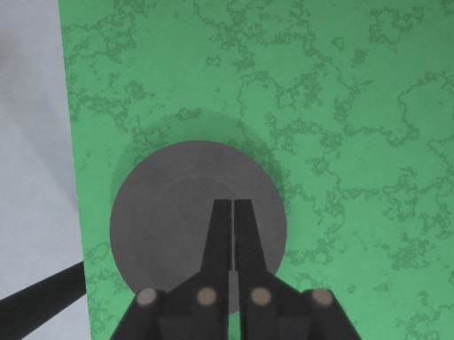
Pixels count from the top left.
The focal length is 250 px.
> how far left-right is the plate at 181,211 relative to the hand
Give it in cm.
7.4 cm left
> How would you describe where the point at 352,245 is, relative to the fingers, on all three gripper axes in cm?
17.9 cm right, 19.9 cm down, 19.2 cm forward
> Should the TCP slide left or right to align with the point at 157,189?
left
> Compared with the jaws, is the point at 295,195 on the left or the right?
right
